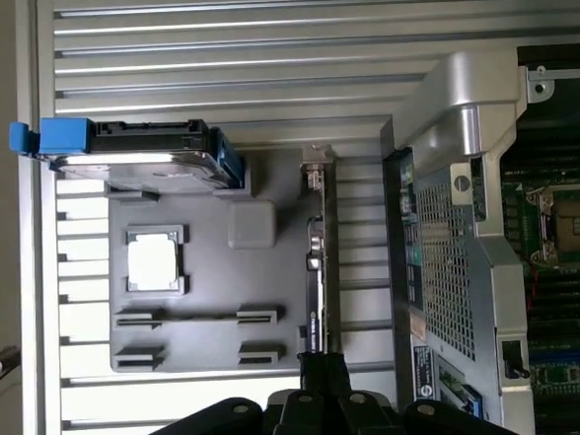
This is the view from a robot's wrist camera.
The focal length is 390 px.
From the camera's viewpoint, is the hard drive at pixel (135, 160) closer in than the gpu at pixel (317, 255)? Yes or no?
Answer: Yes
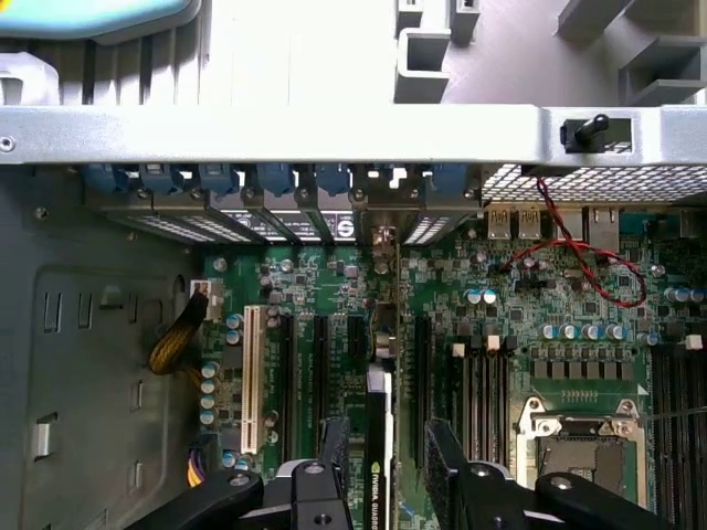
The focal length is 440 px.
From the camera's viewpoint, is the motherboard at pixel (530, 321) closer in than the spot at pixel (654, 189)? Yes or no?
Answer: No
